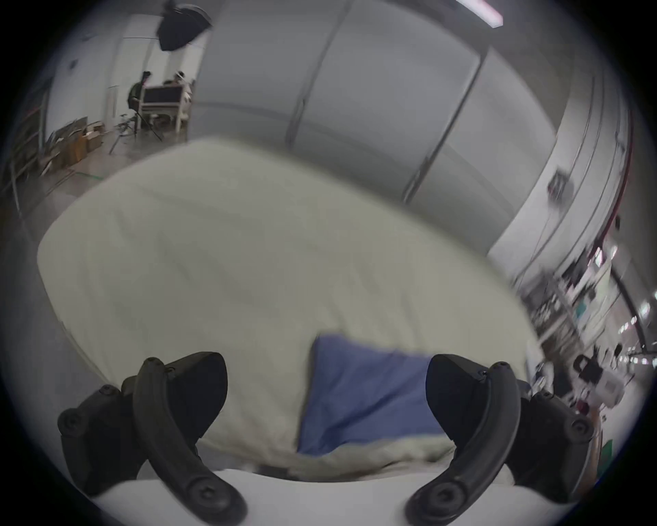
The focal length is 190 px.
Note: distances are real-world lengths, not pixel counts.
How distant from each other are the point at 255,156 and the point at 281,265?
524 millimetres

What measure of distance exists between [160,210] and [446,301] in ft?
2.35

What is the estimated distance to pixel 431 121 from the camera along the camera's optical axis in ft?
3.39

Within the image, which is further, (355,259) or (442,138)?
(442,138)

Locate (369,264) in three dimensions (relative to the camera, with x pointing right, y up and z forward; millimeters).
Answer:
(92, -2, 433)

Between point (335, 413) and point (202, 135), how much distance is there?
193.3 cm

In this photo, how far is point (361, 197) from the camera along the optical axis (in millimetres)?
709

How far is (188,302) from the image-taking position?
0.22 meters

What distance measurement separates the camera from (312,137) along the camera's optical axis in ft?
4.02

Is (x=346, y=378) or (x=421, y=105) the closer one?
(x=346, y=378)

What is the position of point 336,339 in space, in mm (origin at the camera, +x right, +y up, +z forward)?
(12, -113, 277)

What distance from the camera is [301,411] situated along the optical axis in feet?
0.64

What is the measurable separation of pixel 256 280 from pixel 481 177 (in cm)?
185.4

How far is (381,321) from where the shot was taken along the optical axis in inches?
13.30

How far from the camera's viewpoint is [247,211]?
0.38 metres

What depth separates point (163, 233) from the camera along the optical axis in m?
0.26

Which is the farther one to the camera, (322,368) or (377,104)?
(377,104)

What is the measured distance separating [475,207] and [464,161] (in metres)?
0.46

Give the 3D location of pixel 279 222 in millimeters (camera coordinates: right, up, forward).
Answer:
(-106, 88, 402)

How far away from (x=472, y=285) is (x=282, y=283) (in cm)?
72.7

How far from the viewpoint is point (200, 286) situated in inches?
9.45

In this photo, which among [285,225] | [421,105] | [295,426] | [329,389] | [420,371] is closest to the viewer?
[295,426]

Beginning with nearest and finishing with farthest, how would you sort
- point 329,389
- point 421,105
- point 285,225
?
point 329,389
point 285,225
point 421,105
